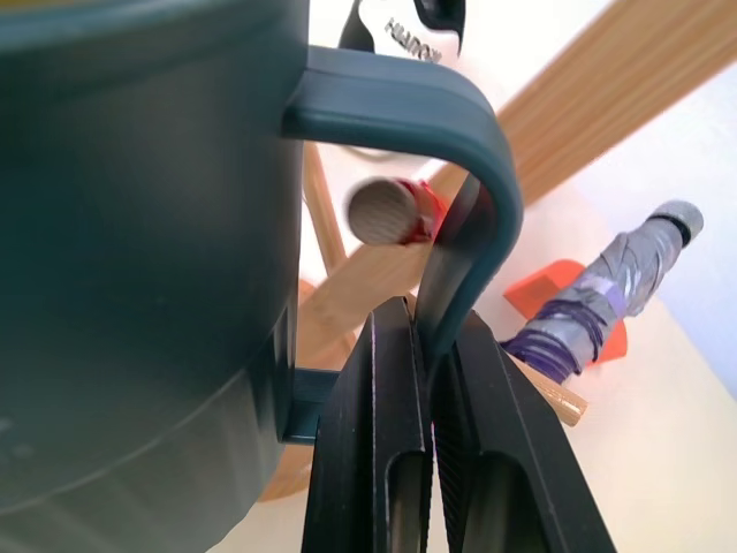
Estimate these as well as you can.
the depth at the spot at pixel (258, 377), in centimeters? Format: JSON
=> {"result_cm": 8}
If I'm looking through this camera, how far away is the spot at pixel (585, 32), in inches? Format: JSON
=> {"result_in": 4}
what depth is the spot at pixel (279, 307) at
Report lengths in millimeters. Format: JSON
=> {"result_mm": 79}
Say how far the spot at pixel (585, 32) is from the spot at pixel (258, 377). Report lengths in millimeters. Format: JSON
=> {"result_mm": 92}
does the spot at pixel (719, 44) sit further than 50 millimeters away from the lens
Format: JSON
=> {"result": true}
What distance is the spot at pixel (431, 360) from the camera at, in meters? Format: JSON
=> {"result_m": 0.07}
